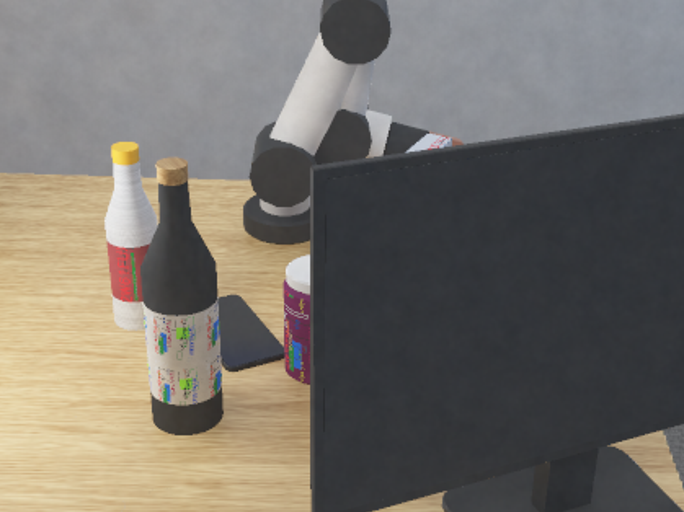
Tell me: the phone at pixel (245, 336) or the monitor at pixel (564, 322), which is nearer the camera?
1) the monitor
2) the phone
Answer: 1
Is the distance from the camera to the bottle at pixel (128, 235) greater than the distance to the point at (526, 341)?
1) No
2) Yes
Answer: 2
Along the viewing direction, how far away is the point at (134, 292)?
1) 2.9 m
2) 1.4 m
Answer: 2
Can you tell if the point at (572, 436) is more than 1.5 m away from the camera?
1) No
2) Yes
Answer: 1
Which one is deeper in the image, the point at (168, 359) or the point at (670, 287)?
1) the point at (670, 287)
2) the point at (168, 359)
Answer: 2
What depth does the camera see the point at (293, 322) at?
1) 0.2 m
2) 1.3 m
3) 0.3 m
4) 0.7 m
Answer: 2
Tell me the distance between the bottle at pixel (128, 235) and the phone at pixel (245, 336).
1) 0.3 m
2) 1.1 m
3) 0.2 m
4) 0.6 m
Answer: 3
